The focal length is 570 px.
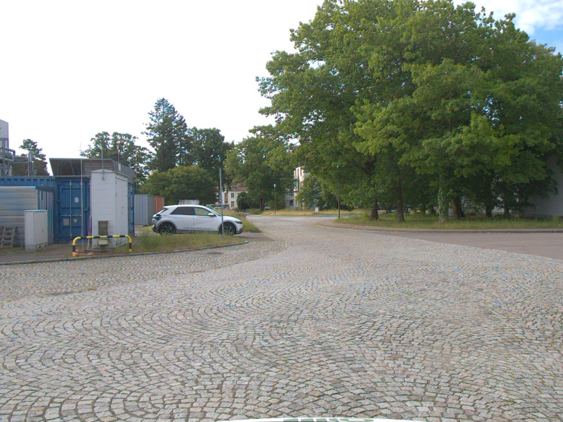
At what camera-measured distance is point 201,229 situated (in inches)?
1125

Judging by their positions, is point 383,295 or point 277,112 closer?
point 383,295

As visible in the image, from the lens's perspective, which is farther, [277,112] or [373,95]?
[277,112]

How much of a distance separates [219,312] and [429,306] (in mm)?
3206

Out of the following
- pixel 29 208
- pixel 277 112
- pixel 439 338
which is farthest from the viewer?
pixel 277 112

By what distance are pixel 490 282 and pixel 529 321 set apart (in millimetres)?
3387

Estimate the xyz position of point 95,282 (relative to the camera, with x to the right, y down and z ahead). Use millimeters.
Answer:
(-4325, 1597, 13391)

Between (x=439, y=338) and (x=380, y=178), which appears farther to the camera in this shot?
(x=380, y=178)

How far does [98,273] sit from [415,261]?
8533 millimetres

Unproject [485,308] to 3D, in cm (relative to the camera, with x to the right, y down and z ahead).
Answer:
(311, 142, 859)

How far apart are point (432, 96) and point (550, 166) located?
15.6m

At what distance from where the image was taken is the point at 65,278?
46.5ft

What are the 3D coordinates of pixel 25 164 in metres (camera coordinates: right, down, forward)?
(-12.96, -2.25, 29.20)

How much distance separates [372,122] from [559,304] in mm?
25144

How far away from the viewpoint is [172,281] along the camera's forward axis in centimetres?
1312

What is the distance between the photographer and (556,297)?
30.8ft

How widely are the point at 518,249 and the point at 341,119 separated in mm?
21686

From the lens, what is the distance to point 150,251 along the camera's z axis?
19893 mm

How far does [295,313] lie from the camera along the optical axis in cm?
818

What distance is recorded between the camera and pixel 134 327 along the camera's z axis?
7350mm

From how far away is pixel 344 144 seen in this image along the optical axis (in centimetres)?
4571

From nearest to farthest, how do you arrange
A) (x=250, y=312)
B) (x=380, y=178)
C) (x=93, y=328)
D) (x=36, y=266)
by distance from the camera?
(x=93, y=328), (x=250, y=312), (x=36, y=266), (x=380, y=178)

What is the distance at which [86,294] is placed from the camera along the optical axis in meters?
11.2
